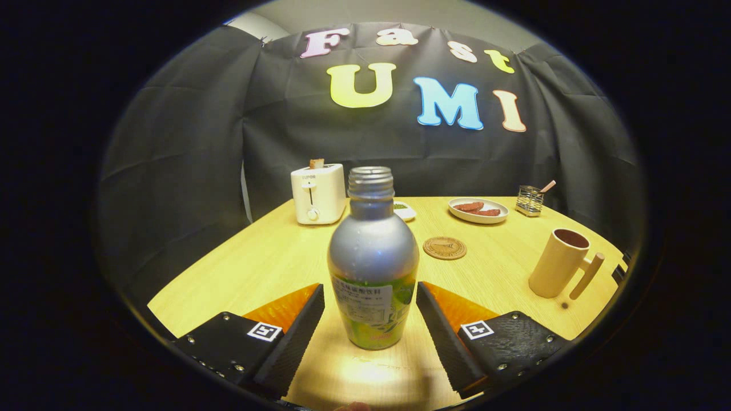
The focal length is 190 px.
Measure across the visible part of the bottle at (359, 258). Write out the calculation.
Actual span ~ 5.6 cm
Edge pixels: (328, 258), (418, 258)
Apparent span = 418 - 328 = 90 px
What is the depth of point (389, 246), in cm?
10.3
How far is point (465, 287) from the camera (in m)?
0.23
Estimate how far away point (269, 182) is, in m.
0.76
